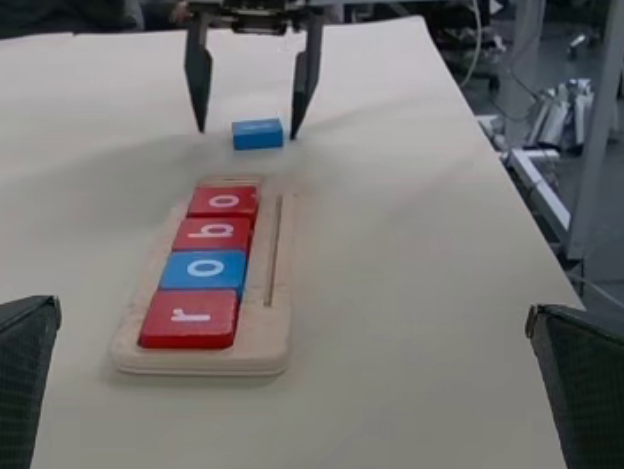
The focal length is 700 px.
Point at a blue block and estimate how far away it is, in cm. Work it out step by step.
Pixel: (191, 269)
Edges: (167, 267), (244, 274)
Size in the image = sqrt((244 - 167)^2 + (274 - 267)^2) = 77 px
Real size ≈ 3.0 cm
Depth = focal length * real size / size in the image = 700 * 3.0 / 77 = 27.3 cm
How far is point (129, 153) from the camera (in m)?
0.43
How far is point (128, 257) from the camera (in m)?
0.32
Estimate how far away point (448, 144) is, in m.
0.41
